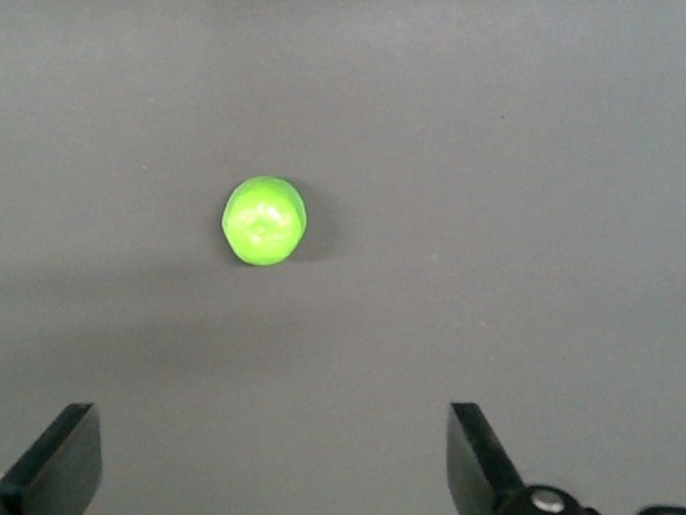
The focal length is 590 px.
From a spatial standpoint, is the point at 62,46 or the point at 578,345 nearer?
the point at 62,46

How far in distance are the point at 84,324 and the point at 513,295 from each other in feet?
1.404

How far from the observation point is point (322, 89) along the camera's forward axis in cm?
53.5

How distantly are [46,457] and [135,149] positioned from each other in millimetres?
459

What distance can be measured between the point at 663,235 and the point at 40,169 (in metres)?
0.604

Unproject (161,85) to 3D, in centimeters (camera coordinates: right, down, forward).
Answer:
(-16.6, -15.8, 52.3)

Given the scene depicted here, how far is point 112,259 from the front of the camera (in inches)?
22.22

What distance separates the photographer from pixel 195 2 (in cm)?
50.5

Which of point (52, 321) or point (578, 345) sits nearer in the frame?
point (52, 321)

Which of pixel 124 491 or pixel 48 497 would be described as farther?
pixel 124 491

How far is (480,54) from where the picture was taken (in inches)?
21.12

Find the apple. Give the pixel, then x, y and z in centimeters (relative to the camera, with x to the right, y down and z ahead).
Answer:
(264, 223), at (-6.7, -3.0, 50.0)

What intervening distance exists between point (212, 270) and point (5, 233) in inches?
8.01

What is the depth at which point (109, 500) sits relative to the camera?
0.638 meters

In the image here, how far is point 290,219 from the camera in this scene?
0.508 m

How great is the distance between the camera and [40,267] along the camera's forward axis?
562 millimetres

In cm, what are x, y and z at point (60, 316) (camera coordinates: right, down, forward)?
(-28.2, 5.9, 57.7)

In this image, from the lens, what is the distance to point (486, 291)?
0.600 m
